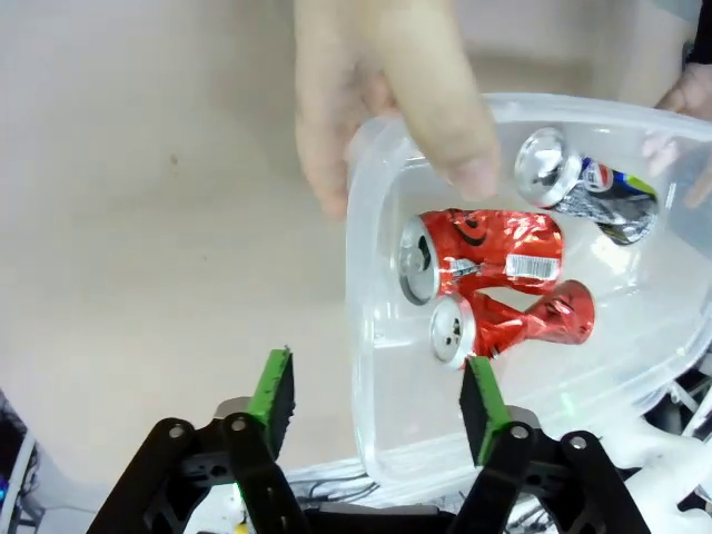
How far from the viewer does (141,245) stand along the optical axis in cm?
32.3

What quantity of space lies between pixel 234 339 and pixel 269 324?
0.041 m

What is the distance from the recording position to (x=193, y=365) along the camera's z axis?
0.396 meters

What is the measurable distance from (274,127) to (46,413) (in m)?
0.449

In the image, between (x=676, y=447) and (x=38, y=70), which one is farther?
(x=676, y=447)

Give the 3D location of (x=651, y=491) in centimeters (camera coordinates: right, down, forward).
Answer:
(52.8, 39.0, 50.3)

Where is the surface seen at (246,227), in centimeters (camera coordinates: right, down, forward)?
(-9.5, -3.9, 33.9)

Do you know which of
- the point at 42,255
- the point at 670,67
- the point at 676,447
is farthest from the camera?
the point at 676,447

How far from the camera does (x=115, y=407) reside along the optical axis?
1.314ft

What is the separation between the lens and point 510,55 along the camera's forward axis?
31.1 centimetres

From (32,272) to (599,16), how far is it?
0.625m

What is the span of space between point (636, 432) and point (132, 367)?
0.834 meters

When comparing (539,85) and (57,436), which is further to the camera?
(57,436)

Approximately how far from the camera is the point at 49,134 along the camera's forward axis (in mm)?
253

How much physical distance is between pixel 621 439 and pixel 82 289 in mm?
876

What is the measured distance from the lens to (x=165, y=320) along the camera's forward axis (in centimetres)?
36.4

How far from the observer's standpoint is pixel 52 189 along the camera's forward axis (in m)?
0.276

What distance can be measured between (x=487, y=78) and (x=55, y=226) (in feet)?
1.351

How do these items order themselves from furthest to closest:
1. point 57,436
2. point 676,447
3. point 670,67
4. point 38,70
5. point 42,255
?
1. point 676,447
2. point 57,436
3. point 670,67
4. point 42,255
5. point 38,70

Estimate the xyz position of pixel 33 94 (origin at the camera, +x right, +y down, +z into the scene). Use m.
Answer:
(-0.266, -0.148, 0.232)

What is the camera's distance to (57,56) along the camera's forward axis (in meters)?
0.224

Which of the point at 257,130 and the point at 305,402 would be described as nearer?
the point at 257,130

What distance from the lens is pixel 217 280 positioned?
14.04 inches
